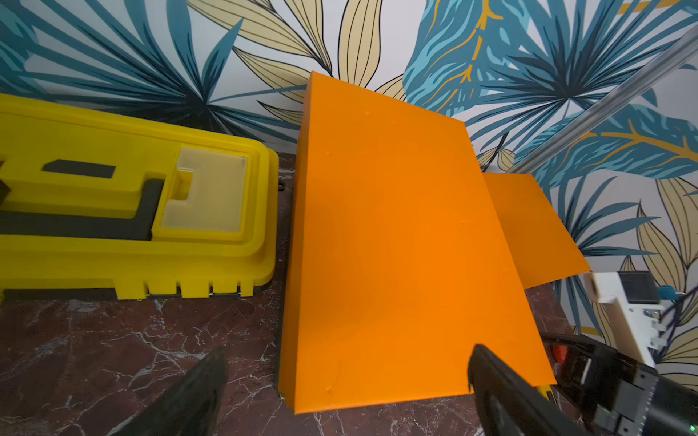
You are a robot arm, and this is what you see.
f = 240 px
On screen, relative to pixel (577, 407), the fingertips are higher.
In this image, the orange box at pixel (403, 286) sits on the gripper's right.
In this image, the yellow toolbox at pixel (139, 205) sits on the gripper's left.
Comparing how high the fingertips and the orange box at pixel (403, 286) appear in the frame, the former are lower.
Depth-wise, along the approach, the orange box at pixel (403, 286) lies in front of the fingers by 11 centimeters.
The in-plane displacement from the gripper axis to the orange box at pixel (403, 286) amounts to 5 centimeters to the right and 7 centimeters down.
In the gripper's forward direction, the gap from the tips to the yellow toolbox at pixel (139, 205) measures 15 centimeters.
